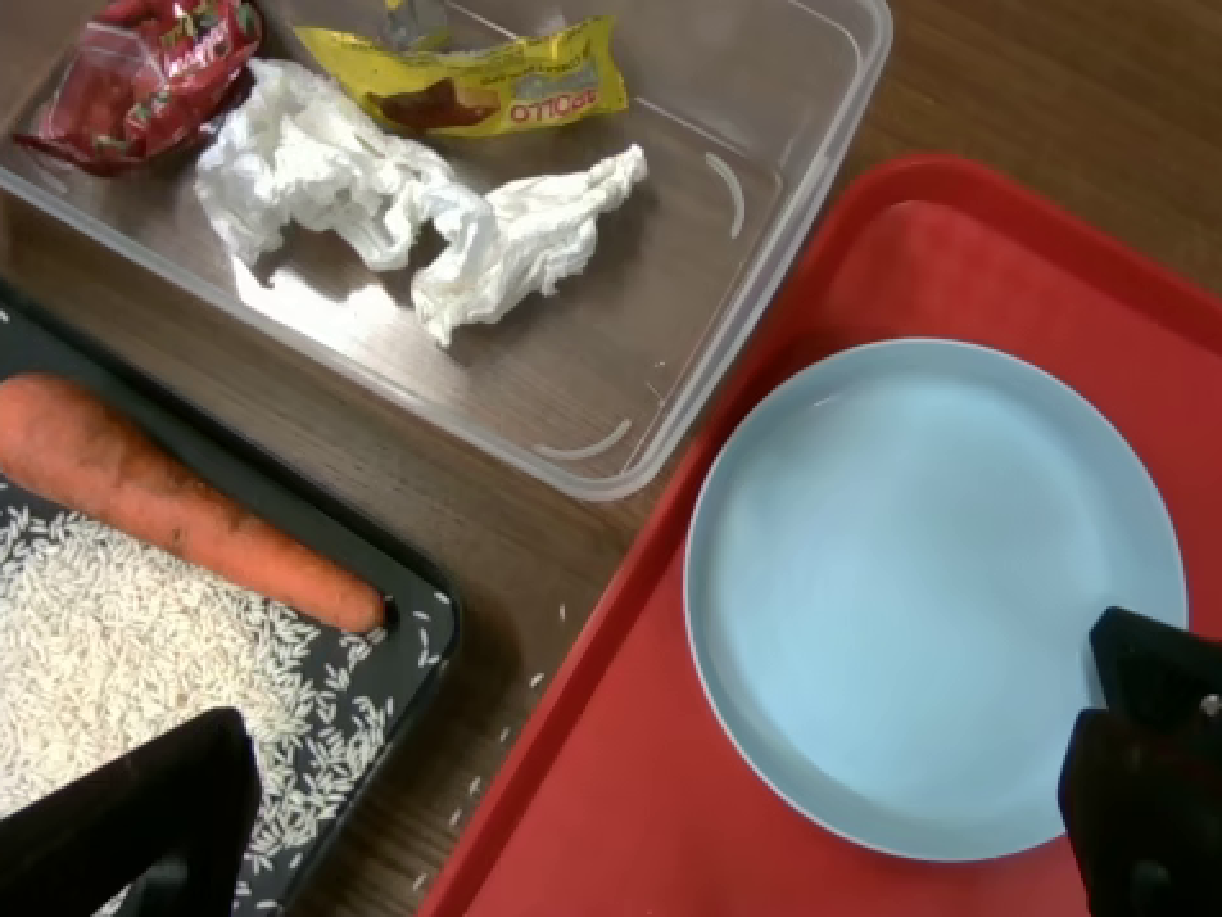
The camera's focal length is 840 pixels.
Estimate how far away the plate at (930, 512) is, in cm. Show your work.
True span ≈ 18.6 cm
Edge pixels: (793, 805), (1051, 375)
Span in the image = √((1051 − 793)² + (805 − 375)²) = 501 px
Depth = focal length × true span ÷ span in the image = 840 × 18.6 ÷ 501 = 31.2 cm
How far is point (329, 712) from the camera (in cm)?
29.4
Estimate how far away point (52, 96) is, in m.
0.310
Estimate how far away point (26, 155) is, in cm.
33.0
